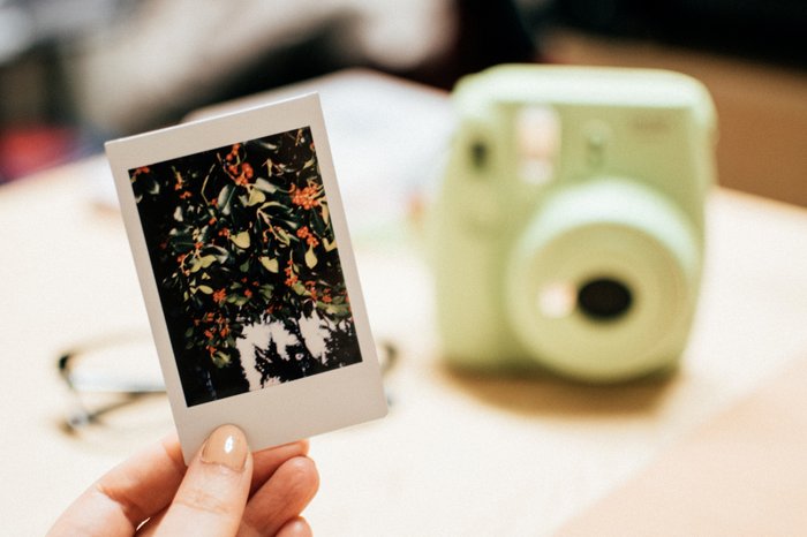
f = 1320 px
**Can you estimate how wide the instant photo print actually is? Give it in cm.**
6.3 cm

**Would a 6 cm slot accommodate the mint green instant camera widthwise?**
No

**Measure the width of the camera lens from the image. Give it in cm.**
2.0 cm

**Estimate the camera lens barrel's real width, not how big it looks in the image. Give it in cm.**
7.3 cm

**Longest side of the instant photo print — how long? Give it in cm.**
9.9 cm

